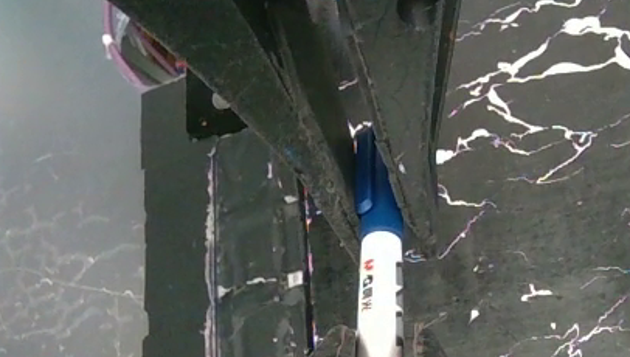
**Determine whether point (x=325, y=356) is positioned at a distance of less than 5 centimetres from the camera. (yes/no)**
no

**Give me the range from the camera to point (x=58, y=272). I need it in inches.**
~20.1 inches

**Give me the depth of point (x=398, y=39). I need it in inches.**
~5.1 inches

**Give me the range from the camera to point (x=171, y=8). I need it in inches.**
~4.8 inches

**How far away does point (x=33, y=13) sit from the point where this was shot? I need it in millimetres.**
~637 millimetres

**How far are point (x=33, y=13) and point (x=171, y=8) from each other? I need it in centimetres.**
~56.7 centimetres

